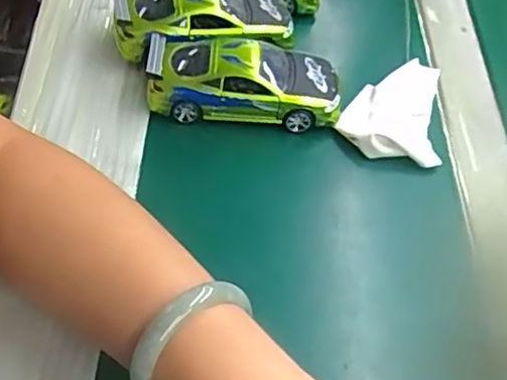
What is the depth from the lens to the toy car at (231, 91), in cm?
42.3
